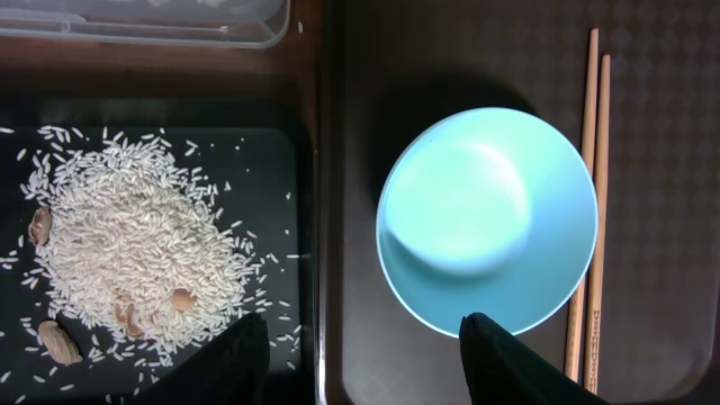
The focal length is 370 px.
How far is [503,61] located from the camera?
0.23m

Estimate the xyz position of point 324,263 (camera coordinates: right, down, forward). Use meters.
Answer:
(-0.024, 0.037, 0.223)

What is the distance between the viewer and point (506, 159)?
22.6 cm

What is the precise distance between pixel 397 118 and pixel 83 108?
176mm

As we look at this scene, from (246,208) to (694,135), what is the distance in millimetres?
303

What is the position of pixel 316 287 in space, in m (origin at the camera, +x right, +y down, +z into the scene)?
(-0.028, 0.051, 0.224)

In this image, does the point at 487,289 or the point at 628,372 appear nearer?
the point at 487,289

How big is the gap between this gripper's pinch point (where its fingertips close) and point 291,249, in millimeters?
132

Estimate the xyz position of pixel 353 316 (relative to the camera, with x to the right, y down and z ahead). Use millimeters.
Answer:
(-6, 71, 228)

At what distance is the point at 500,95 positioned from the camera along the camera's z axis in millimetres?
230

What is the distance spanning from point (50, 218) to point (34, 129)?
0.05 meters

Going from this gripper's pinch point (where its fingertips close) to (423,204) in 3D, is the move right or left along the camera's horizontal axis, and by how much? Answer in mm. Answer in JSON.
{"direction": "right", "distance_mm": 38}

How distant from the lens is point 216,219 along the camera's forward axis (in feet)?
0.69

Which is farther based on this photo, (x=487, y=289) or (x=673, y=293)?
(x=673, y=293)

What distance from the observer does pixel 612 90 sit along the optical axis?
0.24 m

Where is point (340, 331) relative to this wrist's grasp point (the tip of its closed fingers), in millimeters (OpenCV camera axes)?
(-13, 46, 133)

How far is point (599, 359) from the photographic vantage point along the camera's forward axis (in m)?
0.25

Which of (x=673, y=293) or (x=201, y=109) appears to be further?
(x=673, y=293)

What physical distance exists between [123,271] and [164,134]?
8.0cm

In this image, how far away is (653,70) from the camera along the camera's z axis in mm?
242

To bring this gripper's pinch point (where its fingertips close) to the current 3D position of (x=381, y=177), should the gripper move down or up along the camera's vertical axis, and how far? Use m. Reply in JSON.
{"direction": "up", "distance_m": 0.050}

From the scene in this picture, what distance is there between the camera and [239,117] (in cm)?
21.0

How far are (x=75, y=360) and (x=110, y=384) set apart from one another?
0.93 inches

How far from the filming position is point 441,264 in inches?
9.00

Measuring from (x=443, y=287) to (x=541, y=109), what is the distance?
0.13m
